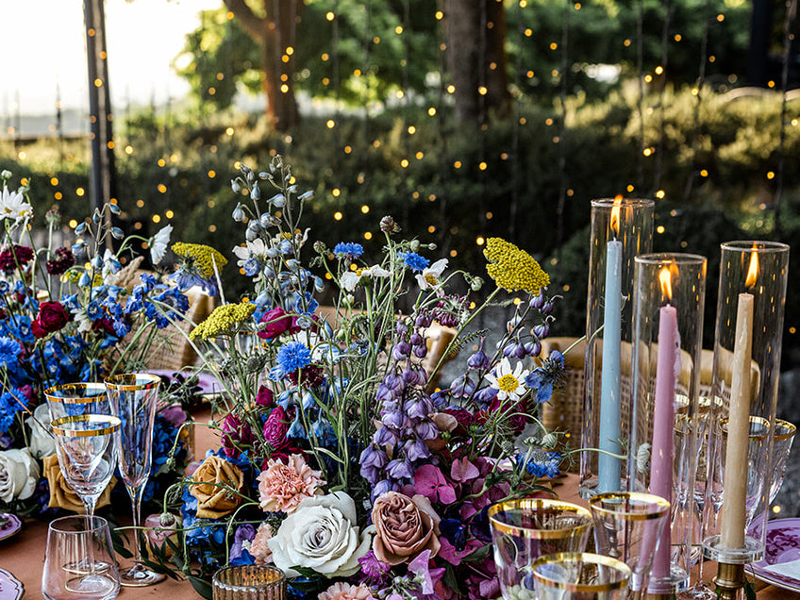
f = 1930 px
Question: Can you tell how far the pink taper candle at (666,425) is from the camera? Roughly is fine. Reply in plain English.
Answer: Estimated at 1.4m.

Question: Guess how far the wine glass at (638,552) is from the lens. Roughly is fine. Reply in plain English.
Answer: Its depth is about 1.3m.

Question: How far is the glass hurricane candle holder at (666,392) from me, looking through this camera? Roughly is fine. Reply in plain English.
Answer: Depth: 1.4m.

